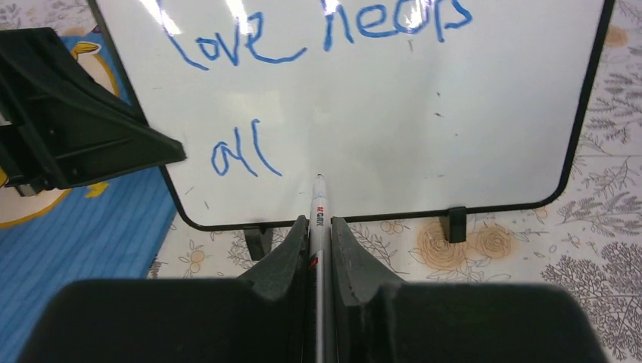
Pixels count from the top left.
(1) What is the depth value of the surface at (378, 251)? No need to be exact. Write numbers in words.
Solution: twenty-eight centimetres
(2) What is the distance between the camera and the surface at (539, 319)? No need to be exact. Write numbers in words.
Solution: three centimetres
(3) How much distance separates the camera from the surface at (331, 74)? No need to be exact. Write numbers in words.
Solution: twenty centimetres
